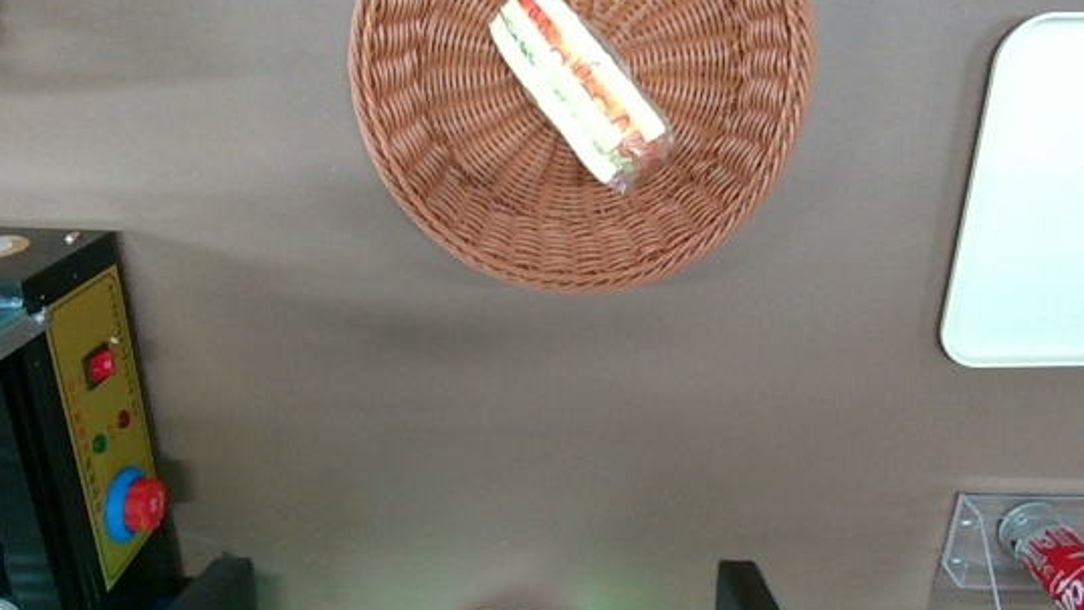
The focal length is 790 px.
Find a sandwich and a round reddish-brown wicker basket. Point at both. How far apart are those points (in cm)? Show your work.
Sandwich: pixel (582, 79), depth ≈ 45.8 cm
Round reddish-brown wicker basket: pixel (445, 170), depth ≈ 55.4 cm
Gap in the image plane ≈ 9.9 cm
Depth gap = 55.4 - 45.8 = 9.6 cm
Total distance = √(gap in the image plane² + depth gap²) = √(9.9² + 9.6²) = 13.8 cm
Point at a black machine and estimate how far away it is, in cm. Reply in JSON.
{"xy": [81, 415], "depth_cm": 54.3}
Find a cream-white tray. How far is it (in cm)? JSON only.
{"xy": [1080, 190], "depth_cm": 57.8}
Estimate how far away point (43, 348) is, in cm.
49.9
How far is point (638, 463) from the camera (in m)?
0.672
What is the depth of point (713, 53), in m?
0.530
